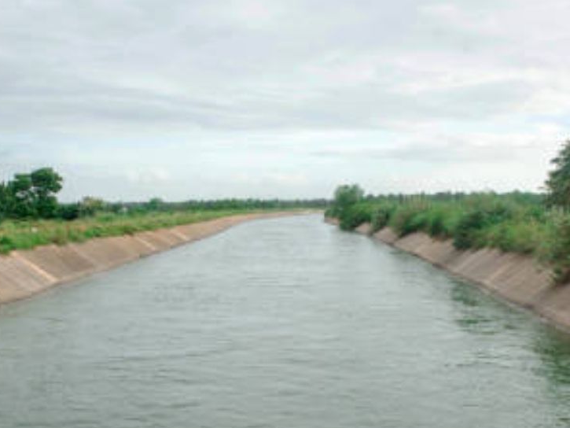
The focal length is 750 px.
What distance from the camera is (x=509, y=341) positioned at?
907 inches

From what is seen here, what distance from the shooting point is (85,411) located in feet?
47.6

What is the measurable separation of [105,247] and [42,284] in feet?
61.5

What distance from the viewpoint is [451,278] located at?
44623 millimetres

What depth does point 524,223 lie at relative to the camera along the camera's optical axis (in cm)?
4148

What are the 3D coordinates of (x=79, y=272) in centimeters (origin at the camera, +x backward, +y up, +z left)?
(-4680, -370, 1292)

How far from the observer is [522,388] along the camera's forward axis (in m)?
16.9

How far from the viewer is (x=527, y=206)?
51.5m

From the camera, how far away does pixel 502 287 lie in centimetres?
3594

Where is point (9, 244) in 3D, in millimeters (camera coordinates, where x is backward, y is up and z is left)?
(-40496, -1667, 14958)

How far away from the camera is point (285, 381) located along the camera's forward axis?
16861 millimetres

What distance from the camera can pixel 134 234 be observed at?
233 feet

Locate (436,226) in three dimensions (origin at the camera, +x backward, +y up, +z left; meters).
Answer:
(-63.54, -1.17, -12.67)
